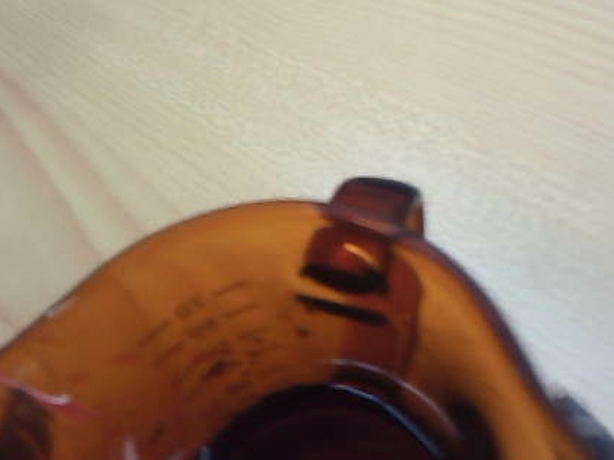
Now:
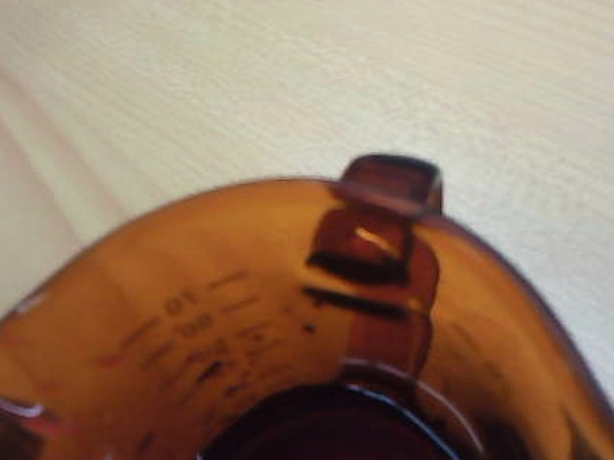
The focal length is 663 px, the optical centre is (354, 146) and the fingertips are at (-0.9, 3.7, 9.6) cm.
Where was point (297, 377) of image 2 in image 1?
[293, 377]
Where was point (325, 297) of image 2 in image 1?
[317, 304]
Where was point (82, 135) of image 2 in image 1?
[98, 153]
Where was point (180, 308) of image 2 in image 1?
[188, 313]
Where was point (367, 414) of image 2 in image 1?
[356, 411]
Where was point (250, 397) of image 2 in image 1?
[251, 395]
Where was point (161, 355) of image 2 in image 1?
[172, 355]
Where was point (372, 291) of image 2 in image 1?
[358, 299]
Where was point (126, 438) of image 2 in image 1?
[140, 428]
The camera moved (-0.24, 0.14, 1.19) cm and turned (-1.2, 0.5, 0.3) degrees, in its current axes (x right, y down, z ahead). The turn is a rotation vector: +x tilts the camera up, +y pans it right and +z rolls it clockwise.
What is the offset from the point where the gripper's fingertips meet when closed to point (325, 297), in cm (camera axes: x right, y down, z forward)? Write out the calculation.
Same point in image 1: (317, 304)
Lens distortion: small
Without the rotation = (317, 304) rotated by (1.2, -0.5, -0.3) degrees = (312, 290)
Disparity in x = 312 - 325 = -13 px
Pixels from centre = 312 - 354 = -42 px
Depth = (focal length × move right - pixels from centre × move ahead) / disparity = (663 × (-0.24) - (-42) × 1.19) / (-13) = (-159.12 - (-49.98)) / (-13) = -109.14 / (-13) = 8.4 cm
Right of the camera = (x - centre x) × depth / focal length = (325 - 354) × 8.4 / 663 = -0.4 cm
Down from the camera = (y - centre y) × depth / focal length = (297 - 146) × 8.4 / 663 = 1.9 cm
From the fingertips = (right, down, depth) - fingertips = (-0.4, 1.9, 8.4) - (-0.9, 3.7, 9.6) = (0.5, -1.8, -1.2) cm
Would the fingertips close on that exact spot? no
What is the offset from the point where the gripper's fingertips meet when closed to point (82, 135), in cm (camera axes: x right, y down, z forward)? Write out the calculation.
Same point in image 1: (98, 153)
Lens distortion: small
Without the rotation = (98, 153) rotated by (1.2, -0.5, -0.3) degrees = (91, 140)
Disparity in x = 91 - 82 = 9 px, too small to triangulate
Depth ≈ 17.3 cm
Right of the camera = (x - centre x) × depth / focal length = (82 - 354) × 17.3 / 663 = -7.1 cm
Down from the camera = (y - centre y) × depth / focal length = (135 - 146) × 17.3 / 663 = -0.3 cm
From the fingertips = (right, down, depth) - fingertips = (-7.1, -0.3, 17.3) - (-0.9, 3.7, 9.6) = (-6.2, -4.0, 7.7) cm
Would the fingertips close on that exact spot? no
